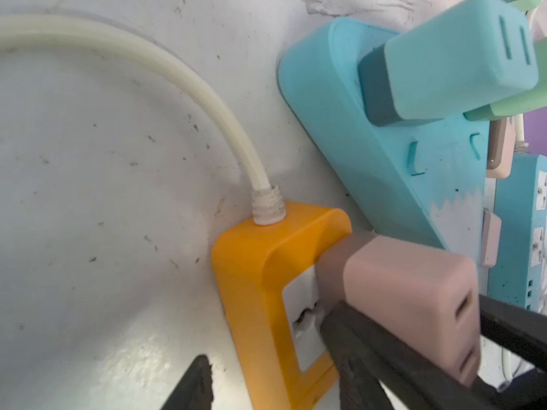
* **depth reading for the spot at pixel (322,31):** 118 millimeters
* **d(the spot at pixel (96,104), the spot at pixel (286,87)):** 71 millimeters
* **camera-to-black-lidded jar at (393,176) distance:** Not in view
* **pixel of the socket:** (252,306)
